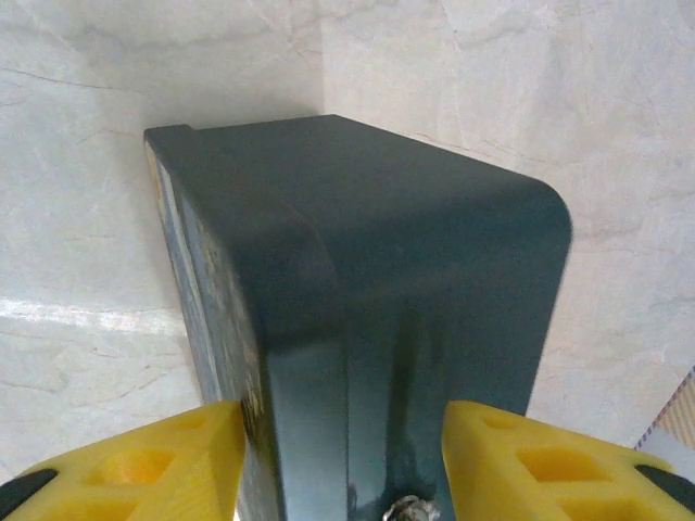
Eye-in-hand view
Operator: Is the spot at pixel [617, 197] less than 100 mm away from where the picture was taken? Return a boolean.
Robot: false
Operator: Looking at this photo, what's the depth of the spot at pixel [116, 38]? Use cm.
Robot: ~14 cm
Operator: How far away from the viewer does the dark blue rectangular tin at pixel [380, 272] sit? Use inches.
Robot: ~3 in
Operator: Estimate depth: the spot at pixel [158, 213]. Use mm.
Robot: ~174 mm
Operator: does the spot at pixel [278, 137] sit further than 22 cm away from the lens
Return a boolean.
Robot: false
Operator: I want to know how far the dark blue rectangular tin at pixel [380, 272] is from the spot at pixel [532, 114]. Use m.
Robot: ~0.21 m
